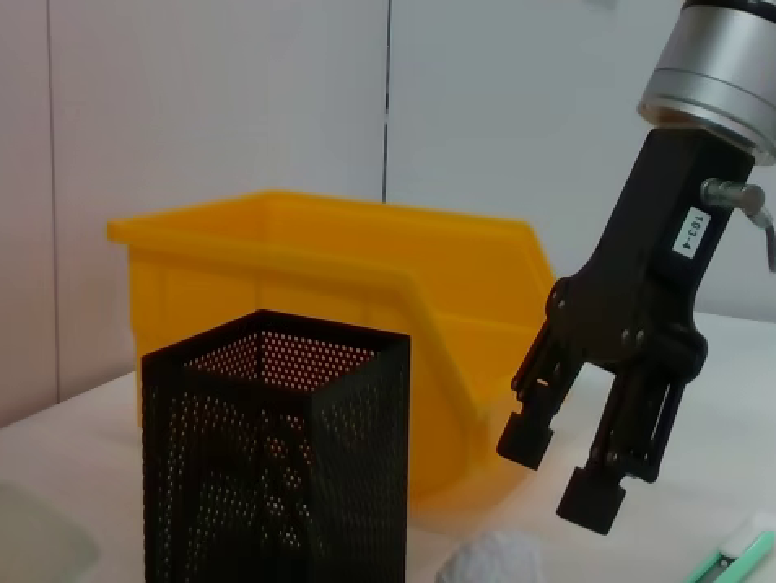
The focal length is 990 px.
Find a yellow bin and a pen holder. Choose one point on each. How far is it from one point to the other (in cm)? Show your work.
Yellow bin: at (462, 282), depth ≈ 56.2 cm
Pen holder: at (277, 412), depth ≈ 31.9 cm
Difference across the image ≈ 7.0 cm
Depth difference = 56.2 − 31.9 = 24.3 cm
Total distance = √(difference across the image² + depth difference²) = √(7.0² + 24.3²) = 25.3 cm
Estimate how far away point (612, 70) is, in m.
0.843
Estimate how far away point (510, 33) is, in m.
0.869
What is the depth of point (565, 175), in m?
0.870
